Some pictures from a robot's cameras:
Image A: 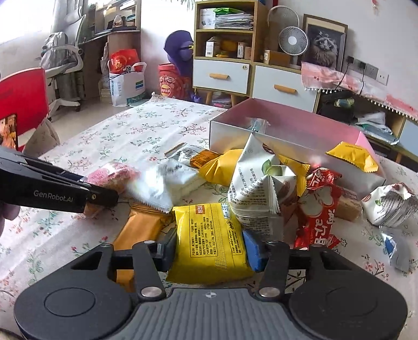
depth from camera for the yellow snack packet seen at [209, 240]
Approximately 0.123 m.
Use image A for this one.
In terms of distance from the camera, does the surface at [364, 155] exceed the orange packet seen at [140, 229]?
yes
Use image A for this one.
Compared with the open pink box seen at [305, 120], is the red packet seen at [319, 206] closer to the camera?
yes
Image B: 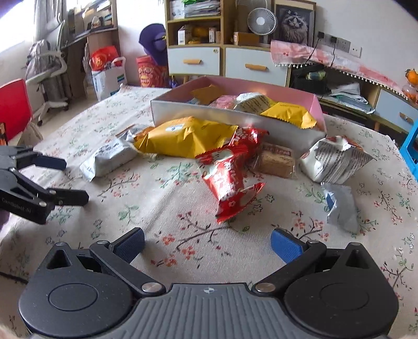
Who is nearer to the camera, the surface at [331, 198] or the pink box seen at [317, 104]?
Looks like the surface at [331, 198].
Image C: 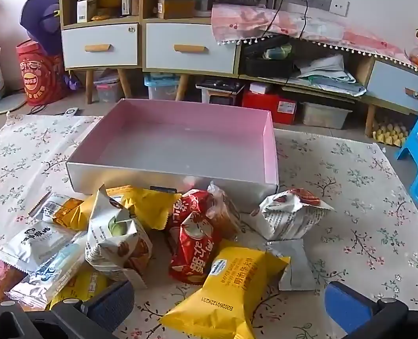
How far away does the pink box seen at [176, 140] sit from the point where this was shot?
Roughly 0.455 m.
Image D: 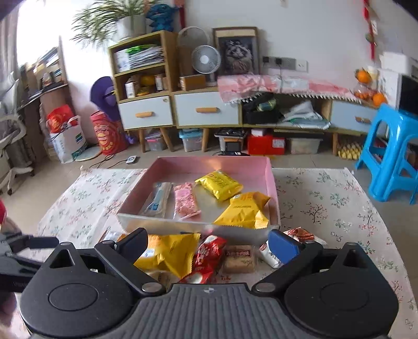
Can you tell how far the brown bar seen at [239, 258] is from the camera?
It's about 0.235 m away.
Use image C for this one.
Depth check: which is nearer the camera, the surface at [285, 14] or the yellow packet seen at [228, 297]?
Should be the yellow packet seen at [228, 297].
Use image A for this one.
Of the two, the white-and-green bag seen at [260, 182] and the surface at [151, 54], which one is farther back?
Probably the surface at [151, 54].
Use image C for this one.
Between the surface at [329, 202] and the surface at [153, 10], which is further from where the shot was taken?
The surface at [153, 10] is deeper.
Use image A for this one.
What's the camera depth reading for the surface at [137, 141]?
0.329 m, roughly.
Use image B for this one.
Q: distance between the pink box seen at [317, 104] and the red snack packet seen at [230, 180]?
Looks like 0.248 m.
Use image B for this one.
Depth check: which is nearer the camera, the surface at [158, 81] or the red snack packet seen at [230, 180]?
The red snack packet seen at [230, 180], I think.
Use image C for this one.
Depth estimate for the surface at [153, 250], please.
Somewhere near 0.283 m.
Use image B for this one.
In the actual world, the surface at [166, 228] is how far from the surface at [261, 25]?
~1.210 m
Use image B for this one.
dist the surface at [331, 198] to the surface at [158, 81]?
Somewhere around 1.468 m.
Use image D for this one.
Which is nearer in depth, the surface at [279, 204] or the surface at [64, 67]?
The surface at [279, 204], I think.
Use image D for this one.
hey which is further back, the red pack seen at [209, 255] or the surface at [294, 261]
The red pack seen at [209, 255], by depth.
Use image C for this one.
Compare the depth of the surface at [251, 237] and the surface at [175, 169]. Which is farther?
My answer is the surface at [175, 169].
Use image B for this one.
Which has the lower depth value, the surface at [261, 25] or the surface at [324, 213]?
That would be the surface at [324, 213].
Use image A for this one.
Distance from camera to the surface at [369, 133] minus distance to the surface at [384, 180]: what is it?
Roughly 0.633 m.
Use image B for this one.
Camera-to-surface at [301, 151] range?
Roughly 0.218 m from the viewpoint.
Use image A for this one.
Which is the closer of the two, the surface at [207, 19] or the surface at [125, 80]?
The surface at [207, 19] is closest.
